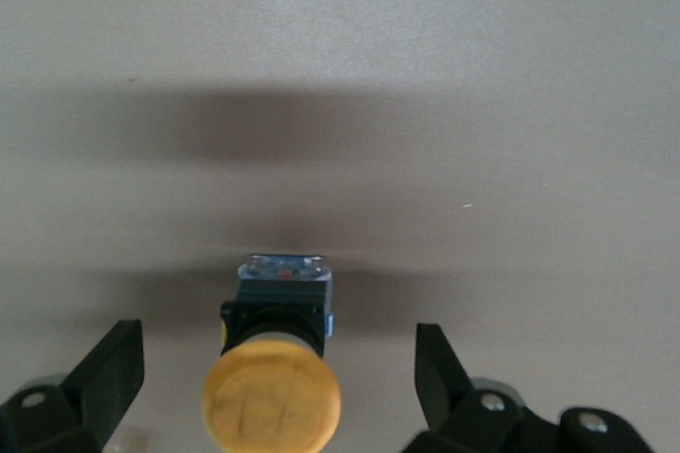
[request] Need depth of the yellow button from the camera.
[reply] approximately 0.124 m
